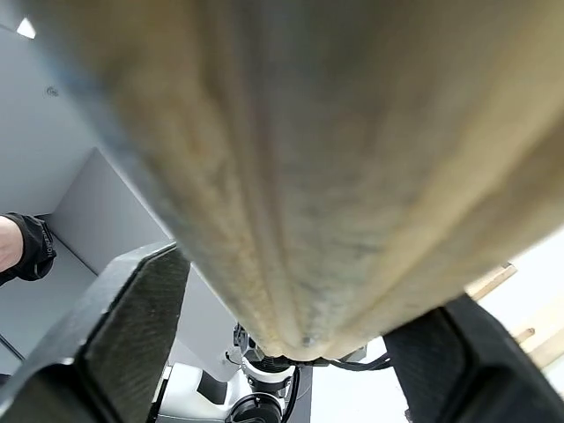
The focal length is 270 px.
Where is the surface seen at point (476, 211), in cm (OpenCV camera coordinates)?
(3.3, -0.3, 4.5)

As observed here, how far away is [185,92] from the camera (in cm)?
3.7

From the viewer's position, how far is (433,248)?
51 mm

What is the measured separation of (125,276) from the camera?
2.50 inches

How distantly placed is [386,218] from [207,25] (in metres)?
0.039

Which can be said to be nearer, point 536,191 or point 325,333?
point 536,191

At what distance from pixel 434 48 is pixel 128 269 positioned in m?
0.076

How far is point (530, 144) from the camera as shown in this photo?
39mm

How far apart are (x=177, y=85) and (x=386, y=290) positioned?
0.189ft

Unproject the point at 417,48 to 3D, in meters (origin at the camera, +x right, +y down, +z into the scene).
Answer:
(0.021, -0.027, 0.041)

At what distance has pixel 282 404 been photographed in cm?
33.3

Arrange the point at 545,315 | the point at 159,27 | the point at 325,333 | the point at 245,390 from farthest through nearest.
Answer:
the point at 245,390 > the point at 545,315 > the point at 325,333 > the point at 159,27

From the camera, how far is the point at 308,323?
0.078m

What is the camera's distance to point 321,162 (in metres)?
0.041

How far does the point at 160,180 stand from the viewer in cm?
4.6

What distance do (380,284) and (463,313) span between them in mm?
17

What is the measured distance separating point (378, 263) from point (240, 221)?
0.030m

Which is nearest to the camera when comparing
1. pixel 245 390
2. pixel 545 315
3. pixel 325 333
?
pixel 325 333

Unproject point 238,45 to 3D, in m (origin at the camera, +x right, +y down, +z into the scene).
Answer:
(-0.005, -0.023, 0.034)

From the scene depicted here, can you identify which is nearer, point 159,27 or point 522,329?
point 159,27

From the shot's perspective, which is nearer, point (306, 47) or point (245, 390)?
point (306, 47)

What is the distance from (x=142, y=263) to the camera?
0.223ft

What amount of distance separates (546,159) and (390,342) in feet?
0.191
